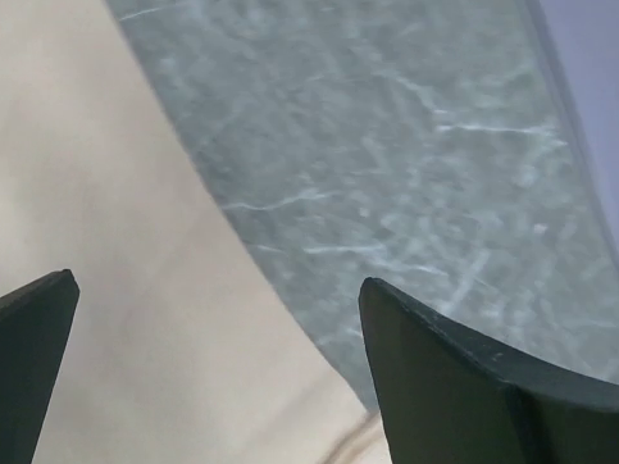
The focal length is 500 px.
1. Are my finger tips less than 30 centimetres off from the large beige wrapping cloth at (4, 151)? Return a boolean.
true
